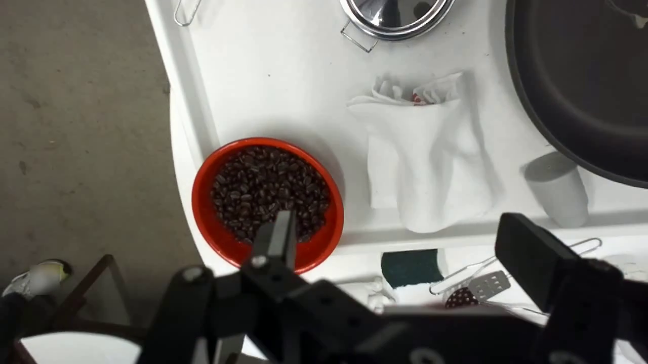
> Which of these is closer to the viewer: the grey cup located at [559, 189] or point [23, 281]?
the grey cup located at [559, 189]
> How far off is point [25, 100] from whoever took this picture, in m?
around 1.279 m
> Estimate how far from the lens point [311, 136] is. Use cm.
around 41.5 cm
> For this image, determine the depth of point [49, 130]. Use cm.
around 131.2 cm
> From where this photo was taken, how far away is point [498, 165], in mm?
around 394 mm
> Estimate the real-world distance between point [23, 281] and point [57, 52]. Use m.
around 0.906 m
